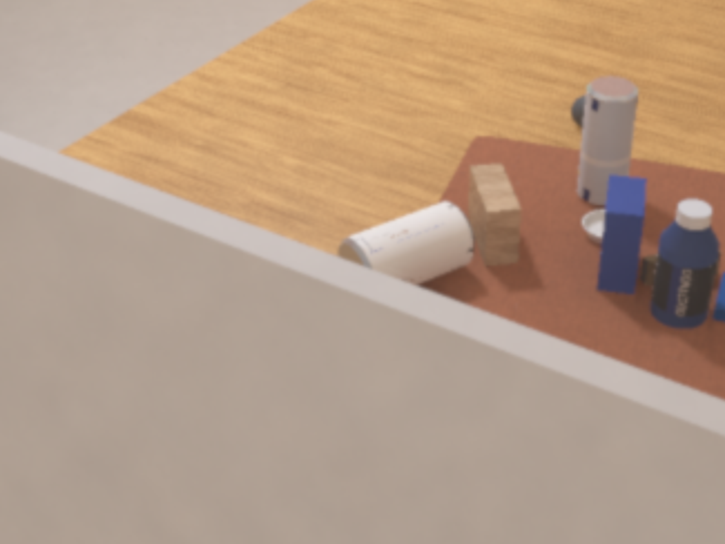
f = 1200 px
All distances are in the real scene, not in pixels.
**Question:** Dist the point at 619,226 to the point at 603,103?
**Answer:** Roughly 158 millimeters

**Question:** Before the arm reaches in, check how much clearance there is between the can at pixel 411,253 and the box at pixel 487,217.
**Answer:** Roughly 16 millimeters

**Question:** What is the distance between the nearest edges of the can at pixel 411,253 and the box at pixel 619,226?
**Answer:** Roughly 121 millimeters

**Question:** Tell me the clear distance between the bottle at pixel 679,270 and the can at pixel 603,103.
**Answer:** Roughly 155 millimeters

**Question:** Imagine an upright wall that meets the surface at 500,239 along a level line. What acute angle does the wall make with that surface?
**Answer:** Roughly 0°

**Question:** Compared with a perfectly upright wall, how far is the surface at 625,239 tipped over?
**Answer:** Roughly 0°

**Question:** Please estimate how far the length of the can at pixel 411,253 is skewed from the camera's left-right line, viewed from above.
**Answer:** Roughly 32°

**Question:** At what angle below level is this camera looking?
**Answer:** Roughly 37°

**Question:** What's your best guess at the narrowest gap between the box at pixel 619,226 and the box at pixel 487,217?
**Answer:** Roughly 80 millimeters

